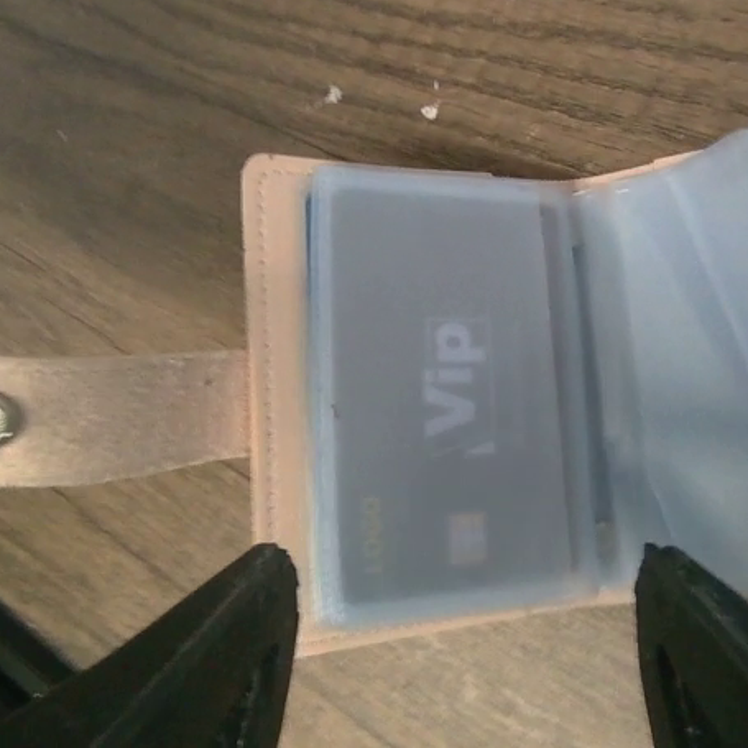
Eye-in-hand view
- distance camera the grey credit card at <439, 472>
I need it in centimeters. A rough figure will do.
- I'd say 13 cm.
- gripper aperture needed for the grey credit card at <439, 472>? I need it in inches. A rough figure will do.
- It's about 2 in across.
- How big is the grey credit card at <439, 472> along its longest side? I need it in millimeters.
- I make the grey credit card at <439, 472> about 91 mm.
